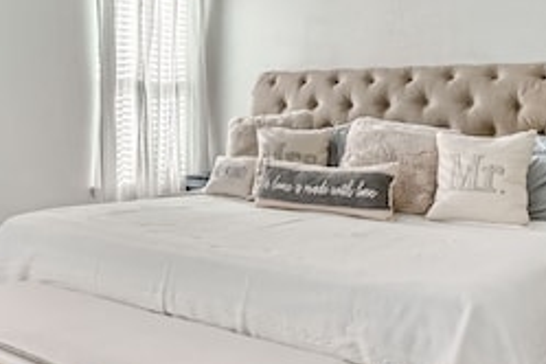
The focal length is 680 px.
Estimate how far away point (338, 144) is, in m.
3.796
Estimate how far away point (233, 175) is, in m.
3.680
